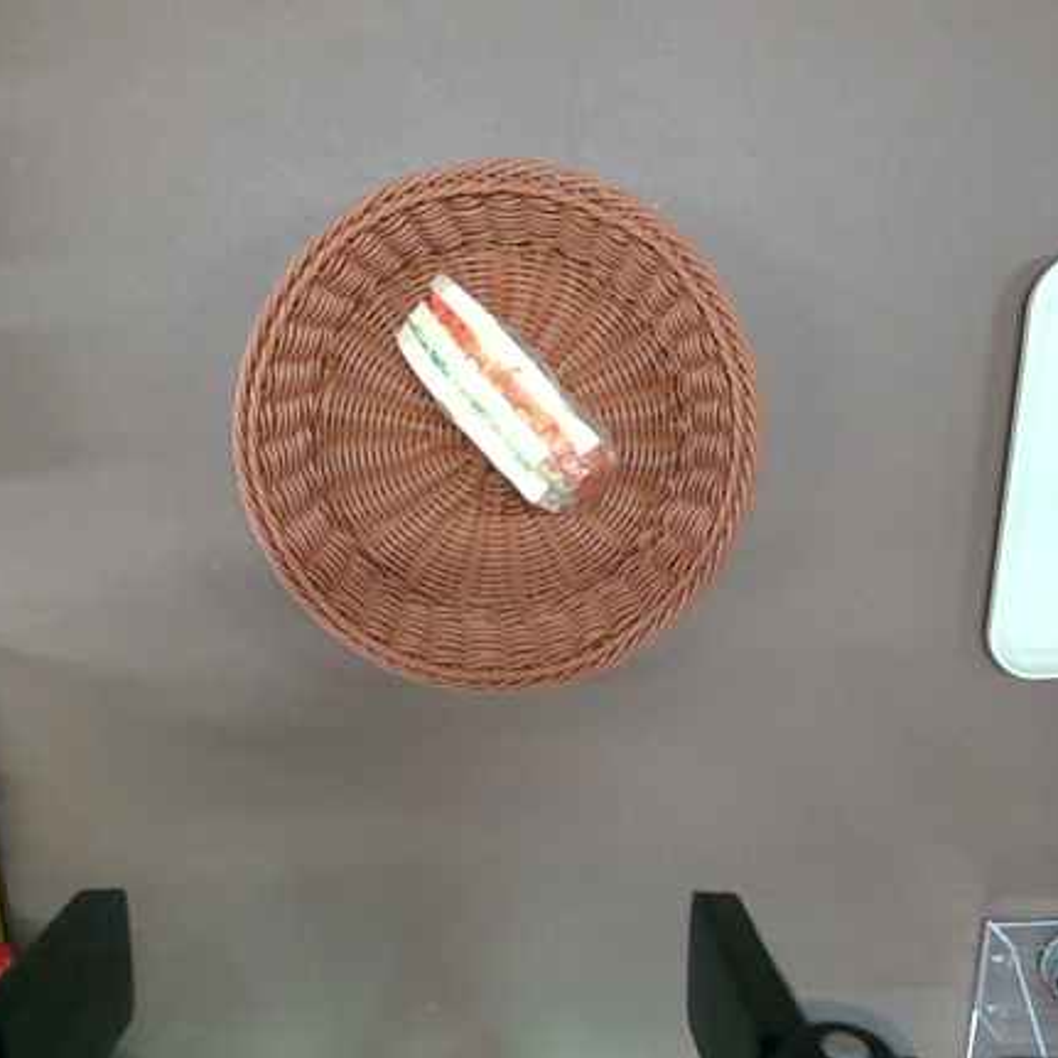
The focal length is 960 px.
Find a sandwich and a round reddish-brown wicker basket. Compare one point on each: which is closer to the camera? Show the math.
Sandwich: at (501, 391), depth ≈ 47.8 cm
Round reddish-brown wicker basket: at (337, 541), depth ≈ 58.1 cm
Compare the depths: 47.8 < 58.1
Answer: sandwich
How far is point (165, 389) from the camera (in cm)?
57.5
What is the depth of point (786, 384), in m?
0.577
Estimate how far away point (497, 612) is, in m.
0.595
